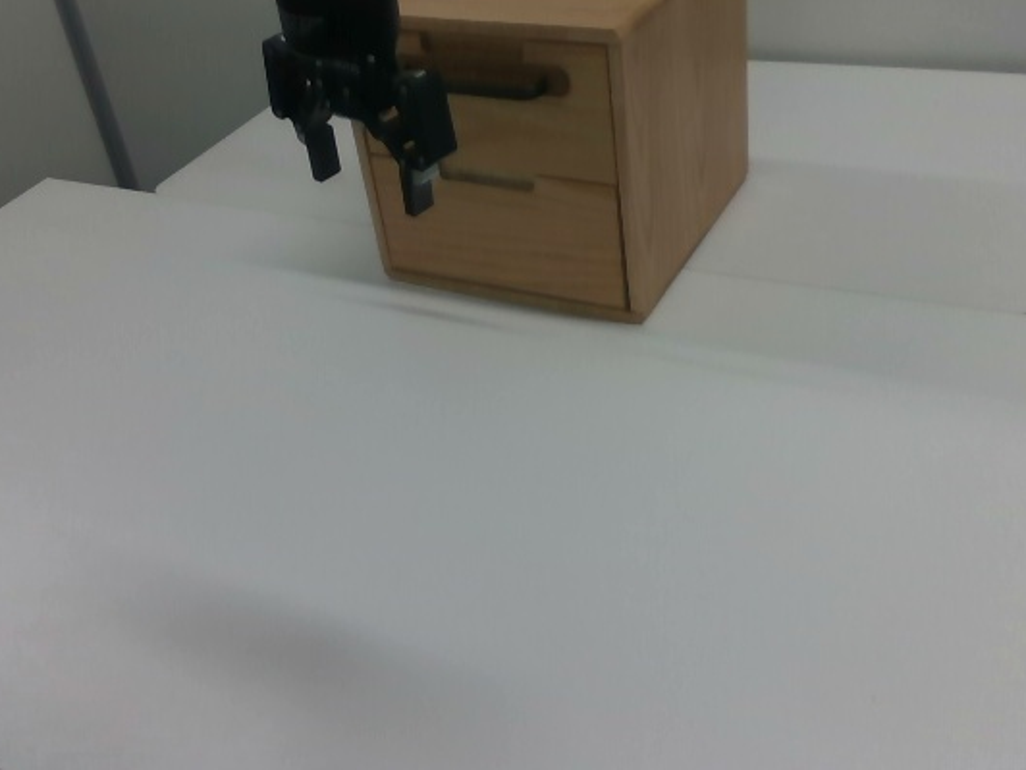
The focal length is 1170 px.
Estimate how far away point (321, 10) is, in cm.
70.0
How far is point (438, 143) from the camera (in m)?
0.75
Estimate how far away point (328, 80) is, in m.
0.76
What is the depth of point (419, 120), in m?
0.72
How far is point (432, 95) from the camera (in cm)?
72.7
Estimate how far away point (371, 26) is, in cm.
71.4
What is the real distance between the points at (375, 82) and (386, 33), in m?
0.03
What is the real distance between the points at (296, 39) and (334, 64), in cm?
3.8
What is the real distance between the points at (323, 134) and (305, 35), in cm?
11.6
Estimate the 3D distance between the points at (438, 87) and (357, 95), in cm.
5.4
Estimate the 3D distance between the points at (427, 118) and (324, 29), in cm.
8.1
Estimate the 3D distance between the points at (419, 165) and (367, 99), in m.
0.05
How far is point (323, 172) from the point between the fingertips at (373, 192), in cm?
4.4
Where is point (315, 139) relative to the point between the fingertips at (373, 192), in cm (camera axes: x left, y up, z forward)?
4.1, 3.6, 0.2
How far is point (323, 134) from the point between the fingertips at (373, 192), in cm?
5.5
